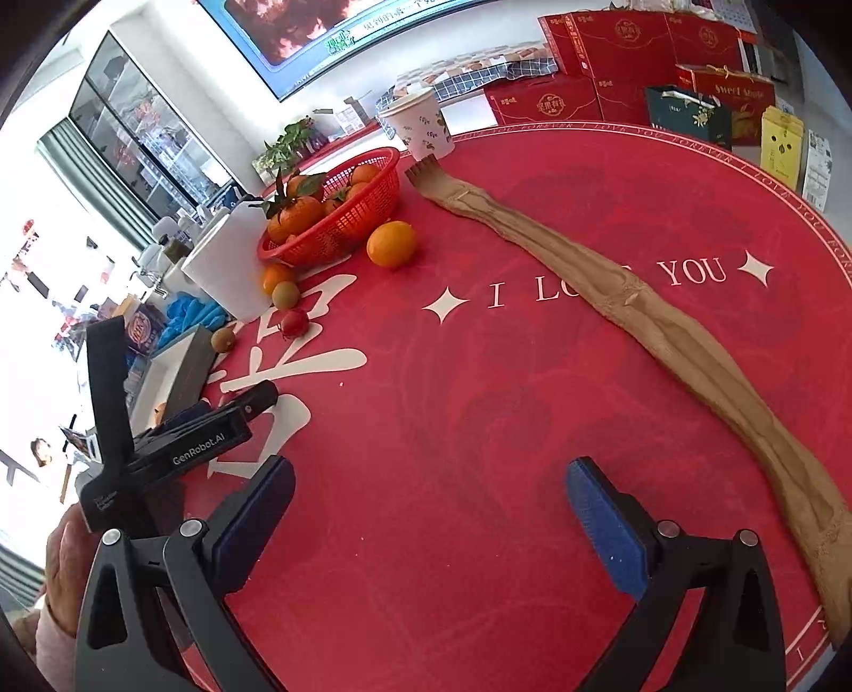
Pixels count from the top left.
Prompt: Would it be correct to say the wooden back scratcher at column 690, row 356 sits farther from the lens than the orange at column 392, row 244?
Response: no

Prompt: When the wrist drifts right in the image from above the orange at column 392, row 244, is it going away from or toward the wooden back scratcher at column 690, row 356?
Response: toward

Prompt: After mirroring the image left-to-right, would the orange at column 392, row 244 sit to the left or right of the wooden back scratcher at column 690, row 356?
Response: right

